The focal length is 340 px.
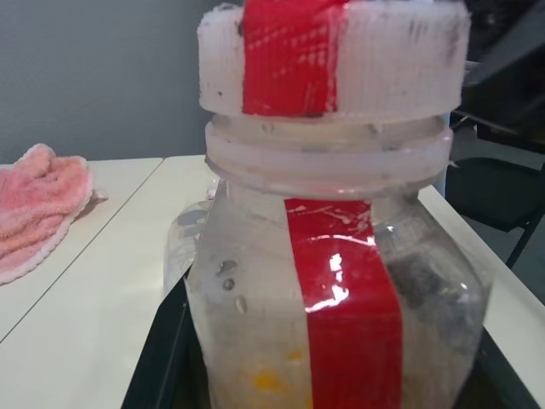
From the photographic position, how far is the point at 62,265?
1.028 feet

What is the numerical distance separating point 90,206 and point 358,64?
0.442m

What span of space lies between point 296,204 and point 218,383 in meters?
0.036

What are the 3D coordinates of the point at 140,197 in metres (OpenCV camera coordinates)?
(-0.174, -0.013, 0.439)

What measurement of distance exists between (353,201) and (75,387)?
8.79 inches

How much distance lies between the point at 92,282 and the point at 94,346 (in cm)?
7.6

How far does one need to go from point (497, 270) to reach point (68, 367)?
0.327 meters

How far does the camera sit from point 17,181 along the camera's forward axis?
0.404m

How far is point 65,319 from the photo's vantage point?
0.253 m

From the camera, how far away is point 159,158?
56.7cm

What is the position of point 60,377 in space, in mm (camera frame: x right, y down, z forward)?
(-133, 106, 208)

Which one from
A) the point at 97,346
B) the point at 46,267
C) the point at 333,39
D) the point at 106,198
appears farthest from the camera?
the point at 106,198

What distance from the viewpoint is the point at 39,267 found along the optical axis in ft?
1.027

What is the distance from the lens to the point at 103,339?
233 millimetres

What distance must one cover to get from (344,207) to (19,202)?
1.434 ft

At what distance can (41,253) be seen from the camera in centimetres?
32.5

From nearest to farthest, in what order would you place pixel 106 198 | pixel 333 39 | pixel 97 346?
pixel 333 39
pixel 97 346
pixel 106 198

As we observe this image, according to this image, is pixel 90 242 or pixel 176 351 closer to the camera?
pixel 176 351

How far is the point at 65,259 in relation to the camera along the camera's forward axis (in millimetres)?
321

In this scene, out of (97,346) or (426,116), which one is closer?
(426,116)

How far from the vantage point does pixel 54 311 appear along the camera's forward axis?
0.856ft

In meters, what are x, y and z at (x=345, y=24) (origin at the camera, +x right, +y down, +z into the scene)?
(0.011, -0.029, 0.054)

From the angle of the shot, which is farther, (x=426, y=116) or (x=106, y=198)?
(x=106, y=198)
